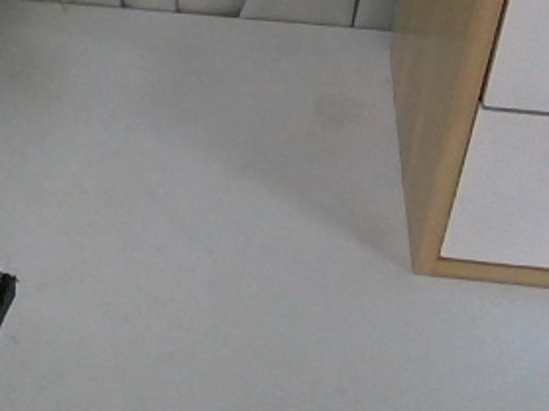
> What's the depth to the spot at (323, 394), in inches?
roughly 15.3 in
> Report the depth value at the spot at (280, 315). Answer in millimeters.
roughly 424 mm
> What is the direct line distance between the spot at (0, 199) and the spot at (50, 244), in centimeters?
roughly 5.2 cm
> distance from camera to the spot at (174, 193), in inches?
roughly 19.4 in
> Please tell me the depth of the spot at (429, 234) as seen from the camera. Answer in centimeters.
roughly 43.0 cm
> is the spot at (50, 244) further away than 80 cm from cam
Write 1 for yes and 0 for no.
0
